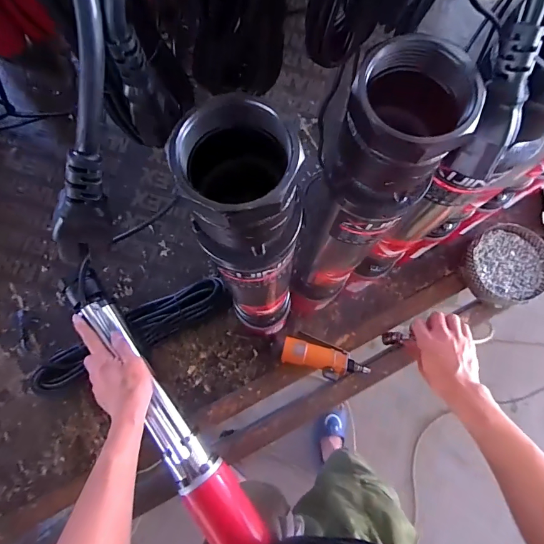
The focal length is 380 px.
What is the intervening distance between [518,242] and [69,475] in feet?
2.829

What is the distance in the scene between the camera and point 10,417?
62.2cm

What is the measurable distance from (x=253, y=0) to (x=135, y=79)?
139 millimetres

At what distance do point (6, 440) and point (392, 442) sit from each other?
46.70 inches

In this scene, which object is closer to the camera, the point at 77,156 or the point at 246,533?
the point at 77,156

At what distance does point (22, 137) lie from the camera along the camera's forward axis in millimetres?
713

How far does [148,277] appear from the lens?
0.687 m

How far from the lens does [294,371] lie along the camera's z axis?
2.129ft

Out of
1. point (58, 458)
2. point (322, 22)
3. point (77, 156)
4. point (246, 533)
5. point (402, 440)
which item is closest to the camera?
point (77, 156)

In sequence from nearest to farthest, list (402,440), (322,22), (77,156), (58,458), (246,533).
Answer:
(77,156) → (322,22) → (246,533) → (58,458) → (402,440)

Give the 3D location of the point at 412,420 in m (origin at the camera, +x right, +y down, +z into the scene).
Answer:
(0.512, 0.540, 1.369)

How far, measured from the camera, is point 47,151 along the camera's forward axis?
73.9 centimetres

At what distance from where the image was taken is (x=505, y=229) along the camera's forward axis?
67.1 centimetres

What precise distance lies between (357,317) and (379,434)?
888mm

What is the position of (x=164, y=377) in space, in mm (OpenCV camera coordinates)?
(-183, 180, 643)

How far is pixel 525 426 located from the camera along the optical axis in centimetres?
145.9

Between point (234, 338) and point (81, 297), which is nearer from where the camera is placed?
point (81, 297)

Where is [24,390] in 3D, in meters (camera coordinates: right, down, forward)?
(-0.416, 0.200, 0.632)

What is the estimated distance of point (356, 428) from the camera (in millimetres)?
1365

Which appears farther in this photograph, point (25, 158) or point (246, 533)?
point (25, 158)

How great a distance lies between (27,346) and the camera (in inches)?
25.27

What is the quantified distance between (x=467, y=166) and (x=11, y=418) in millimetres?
743

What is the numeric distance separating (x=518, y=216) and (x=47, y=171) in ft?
2.936
